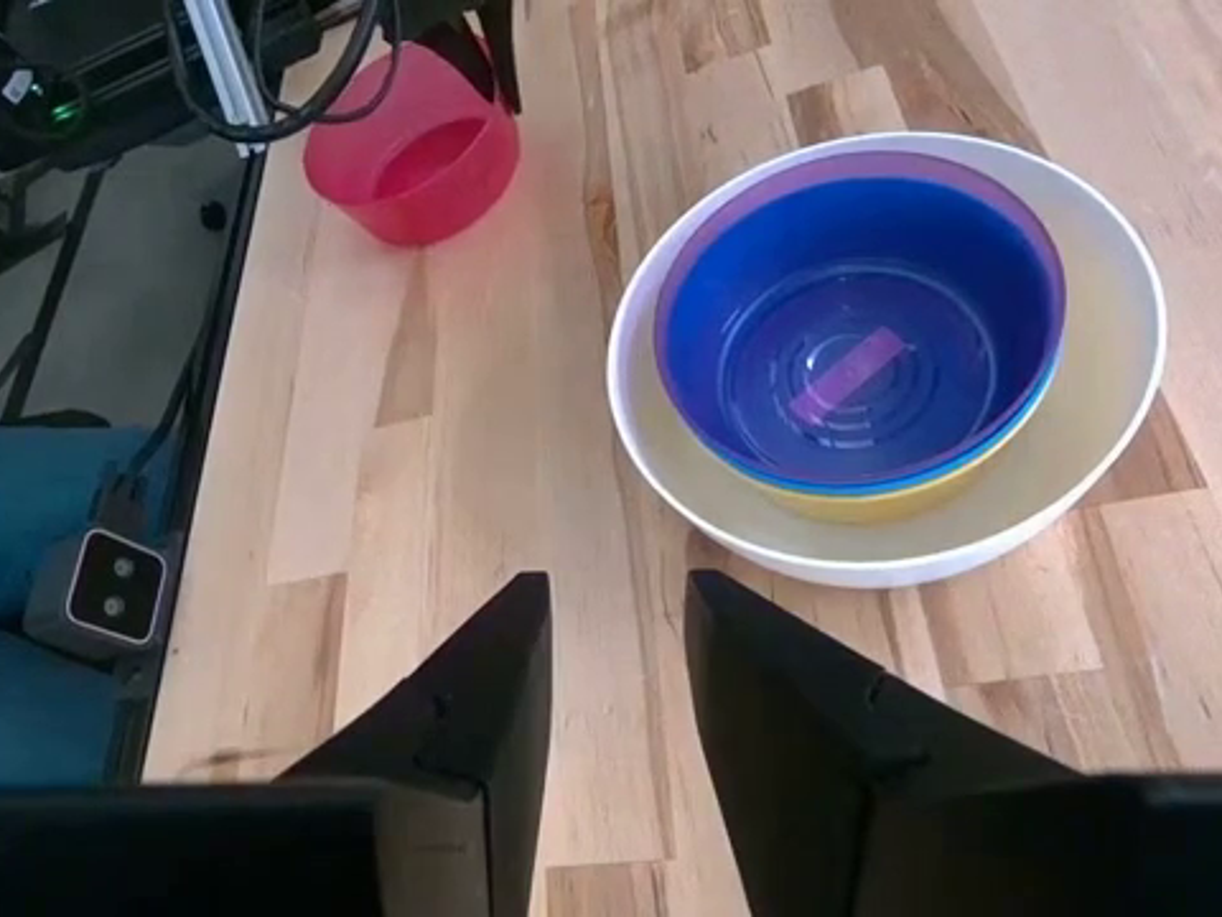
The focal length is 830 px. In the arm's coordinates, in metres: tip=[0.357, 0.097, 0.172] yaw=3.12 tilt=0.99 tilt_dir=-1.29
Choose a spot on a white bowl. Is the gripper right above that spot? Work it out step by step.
White bowl: at (1057, 457)
Spot straight below the gripper: (828, 817)
Offset right in the image ≈ 0.079 m
Offset up in the image ≈ 0.075 m
Image right, in the arm's axes = (cos(yaw), sin(yaw)) = (cos(3.12), sin(3.12)) = (-1.000, 0.022)
Image up, in the arm's axes = (-sin(yaw), cos(yaw)) = (-0.022, -1.000)
Move = offset right · image right + offset up · image up = 0.079 · (-1.000, 0.022) + 0.075 · (-0.022, -1.000) = (-0.081, -0.073) m
Goal = tip + move = (0.357, 0.097) + (-0.081, -0.073) = (0.276, 0.024) m
Distance to move = √((-0.081)² + (-0.073)²) = 0.109 m
Lined up (within 0.02 m)? 0.109 ≥ 0.02, so no
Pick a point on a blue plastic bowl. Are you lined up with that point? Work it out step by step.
Blue plastic bowl: at (866, 291)
Spot straight below the gripper: (828, 817)
Offset right in the image ≈ 0.046 m
Offset up in the image ≈ 0.162 m
Image right, in the arm's axes = (cos(yaw), sin(yaw)) = (cos(3.12), sin(3.12)) = (-1.000, 0.022)
Image up, in the arm's axes = (-sin(yaw), cos(yaw)) = (-0.022, -1.000)
Move = offset right · image right + offset up · image up = 0.046 · (-1.000, 0.022) + 0.162 · (-0.022, -1.000) = (-0.050, -0.161) m
Goal = tip + move = (0.357, 0.097) + (-0.050, -0.161) = (0.307, -0.064) m
Distance to move = √((-0.050)² + (-0.161)²) = 0.169 m
Lined up (within 0.02 m)? 0.169 ≥ 0.02, so no
